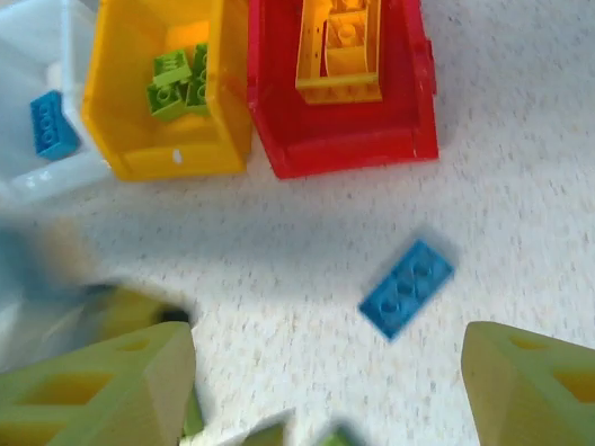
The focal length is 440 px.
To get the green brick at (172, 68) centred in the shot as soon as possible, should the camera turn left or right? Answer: left
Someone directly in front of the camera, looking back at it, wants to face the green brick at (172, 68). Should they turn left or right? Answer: right
